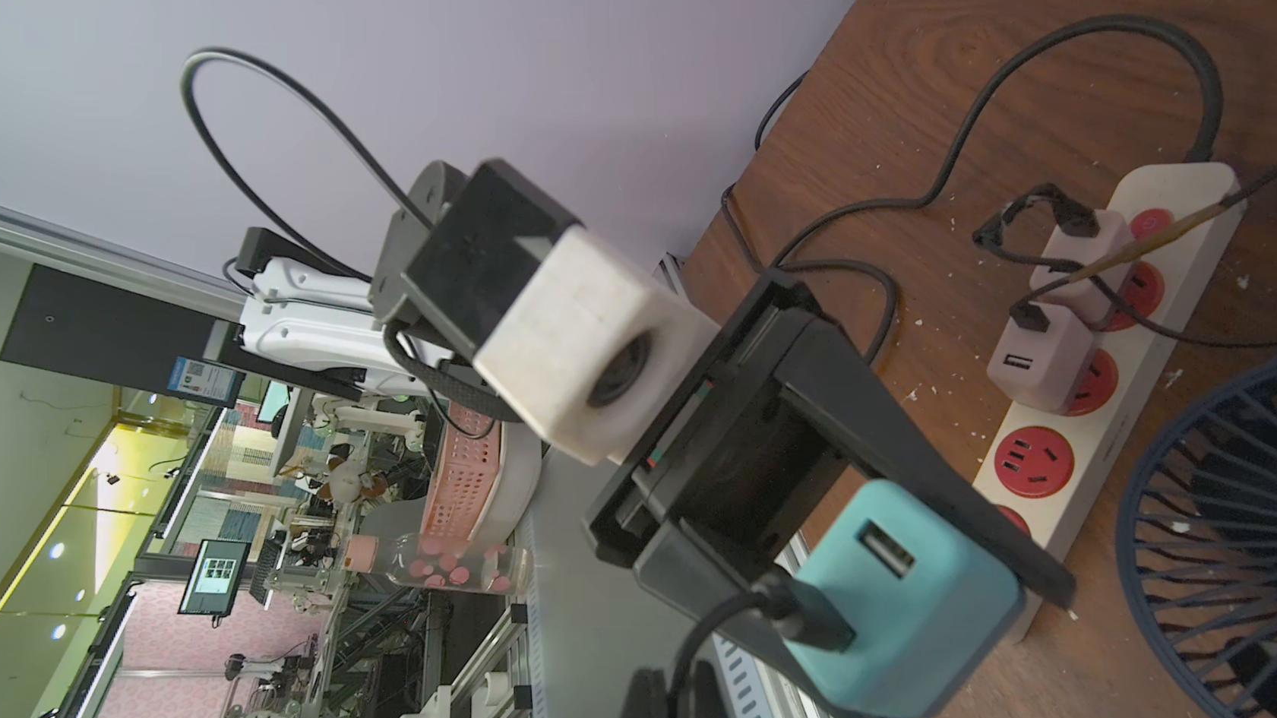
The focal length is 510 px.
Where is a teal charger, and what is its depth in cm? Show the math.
Pixel: (930, 602)
Endpoints: (827, 697), (956, 529)
Span in pixels = √((956 - 827)² + (697 - 529)²) = 212 px
True span ≈ 4.2 cm
Distance = focal length · true span / span in pixels = 510 · 4.2 / 212 = 10.1 cm
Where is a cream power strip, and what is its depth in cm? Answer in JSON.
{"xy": [1051, 453], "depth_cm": 25.8}
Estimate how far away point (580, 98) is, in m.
0.547
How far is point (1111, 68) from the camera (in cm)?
30.6
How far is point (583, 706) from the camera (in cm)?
61.9
